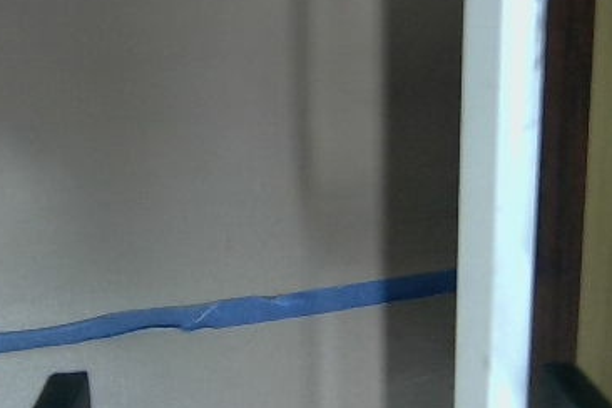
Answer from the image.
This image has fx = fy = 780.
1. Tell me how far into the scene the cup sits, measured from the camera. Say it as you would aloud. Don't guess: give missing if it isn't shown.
missing
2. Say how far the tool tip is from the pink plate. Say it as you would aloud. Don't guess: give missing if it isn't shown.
missing
